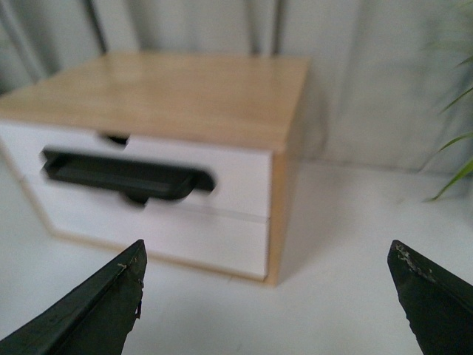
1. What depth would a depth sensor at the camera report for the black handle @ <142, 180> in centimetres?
Roughly 28 centimetres.
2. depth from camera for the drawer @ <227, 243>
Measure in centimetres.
It's roughly 34 centimetres from the lens.
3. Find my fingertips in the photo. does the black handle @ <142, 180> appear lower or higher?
In the photo, the black handle @ <142, 180> appears higher than the fingertips.
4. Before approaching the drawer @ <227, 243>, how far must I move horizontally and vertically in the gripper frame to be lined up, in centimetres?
The sideways and vertical offset from the gripper's axis to the drawer @ <227, 243> is 2 centimetres left and 16 centimetres down.
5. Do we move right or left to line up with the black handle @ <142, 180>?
Easy: left.
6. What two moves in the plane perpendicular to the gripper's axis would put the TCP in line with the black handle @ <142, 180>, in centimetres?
It's 10 centimetres left and 7 centimetres down in the gripper's frame.
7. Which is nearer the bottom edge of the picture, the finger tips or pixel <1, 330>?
Pixel <1, 330> is nearer the bottom of the picture than the finger tips.
